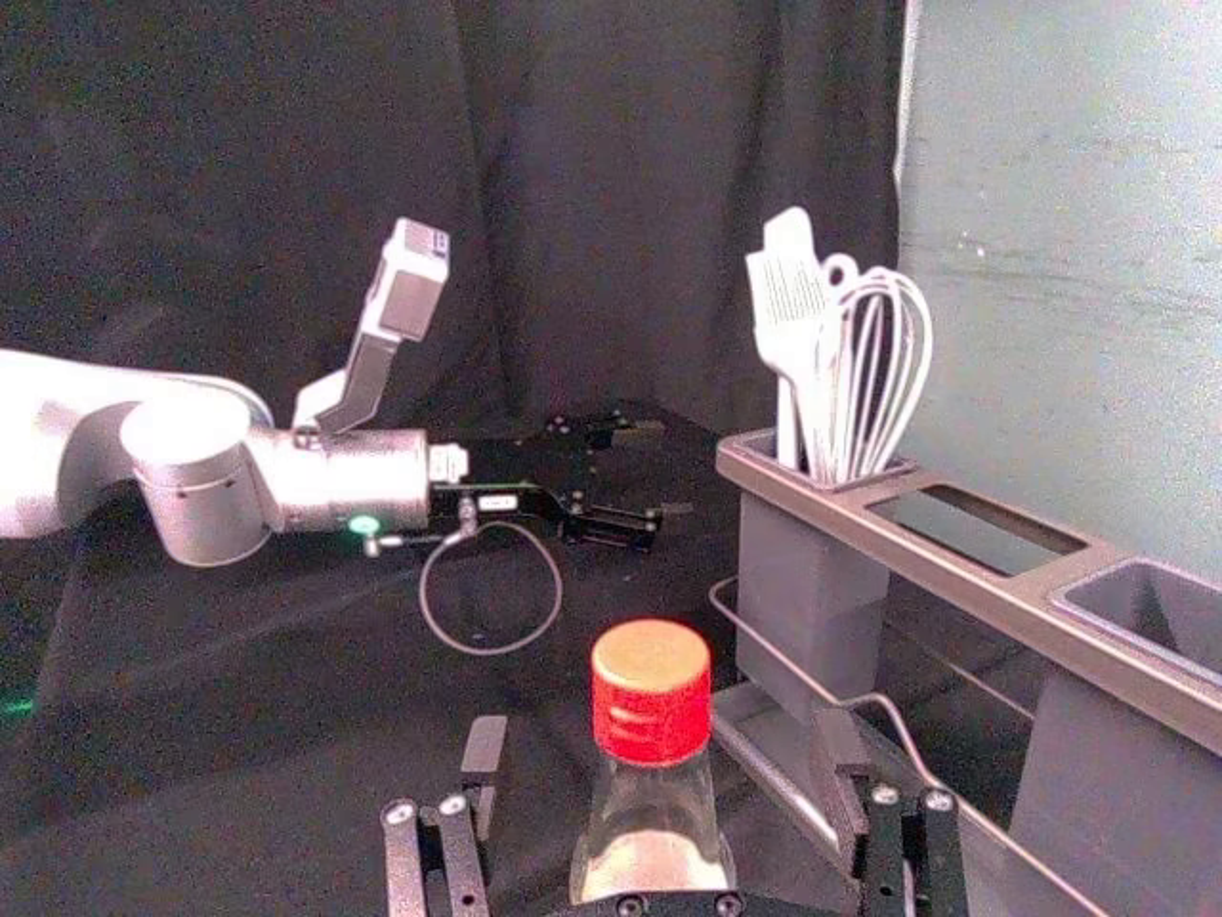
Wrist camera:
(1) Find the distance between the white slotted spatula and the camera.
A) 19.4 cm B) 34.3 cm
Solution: B
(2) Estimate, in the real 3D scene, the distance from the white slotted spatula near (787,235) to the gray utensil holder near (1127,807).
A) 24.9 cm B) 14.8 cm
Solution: A
